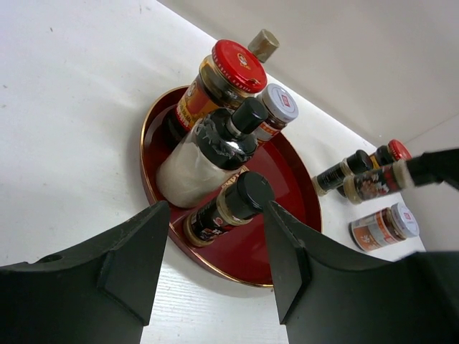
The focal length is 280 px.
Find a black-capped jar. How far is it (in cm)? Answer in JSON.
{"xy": [242, 198], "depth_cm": 23.4}
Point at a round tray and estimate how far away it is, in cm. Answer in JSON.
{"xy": [237, 257], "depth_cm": 32.9}
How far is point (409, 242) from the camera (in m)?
0.664
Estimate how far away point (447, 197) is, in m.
0.756
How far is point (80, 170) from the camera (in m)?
0.273
